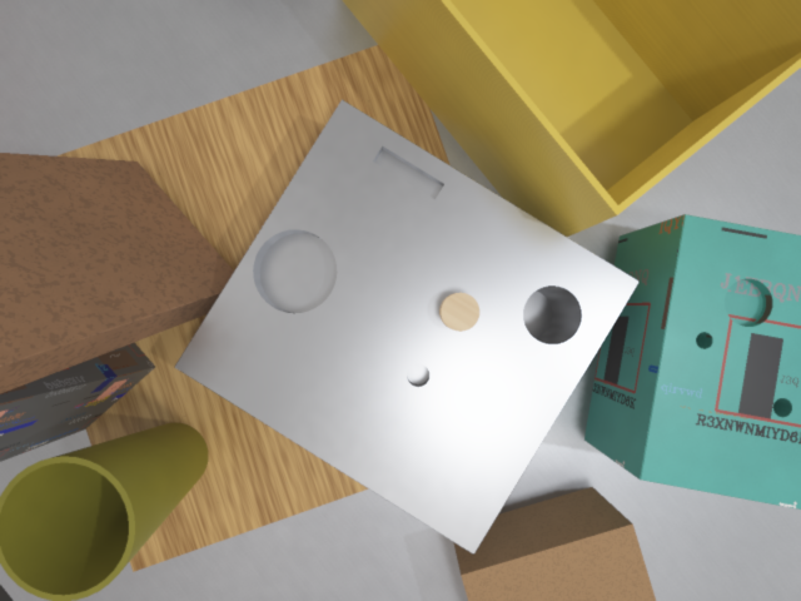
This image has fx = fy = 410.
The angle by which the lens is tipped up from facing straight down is 1 degree.
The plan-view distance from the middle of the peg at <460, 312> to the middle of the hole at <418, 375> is 4 cm.
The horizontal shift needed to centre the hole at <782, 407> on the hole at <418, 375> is 20 cm.
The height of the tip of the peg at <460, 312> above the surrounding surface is 1 cm.
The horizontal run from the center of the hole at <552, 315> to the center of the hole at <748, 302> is 10 cm.
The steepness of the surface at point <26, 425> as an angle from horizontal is 90 degrees.
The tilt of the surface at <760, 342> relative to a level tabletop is 0 degrees.
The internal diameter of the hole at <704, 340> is 1 cm.
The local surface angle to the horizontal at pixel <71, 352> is 90 degrees.
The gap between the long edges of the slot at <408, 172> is 1 cm.
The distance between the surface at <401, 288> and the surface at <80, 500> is 23 cm.
